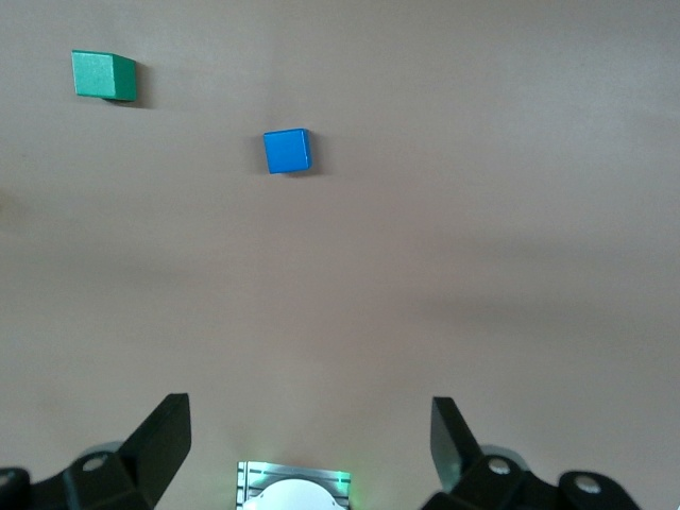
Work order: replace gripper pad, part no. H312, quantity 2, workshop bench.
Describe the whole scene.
A green block and a blue block sit apart on a plain, greyish-beige surface. At the bottom edge, two black gripper fingers reach in from the left and right, with a white rounded part and a shiny metallic piece between them. The rest of the surface is mostly bare, with a few soft shadows.
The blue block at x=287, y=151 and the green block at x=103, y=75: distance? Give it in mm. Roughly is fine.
230 millimetres
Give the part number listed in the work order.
H312
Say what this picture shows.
It shows a robot gripper's view of a green block and a blue block on a plain, light-coloured surface.
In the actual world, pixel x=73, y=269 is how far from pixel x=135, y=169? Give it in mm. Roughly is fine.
187 millimetres
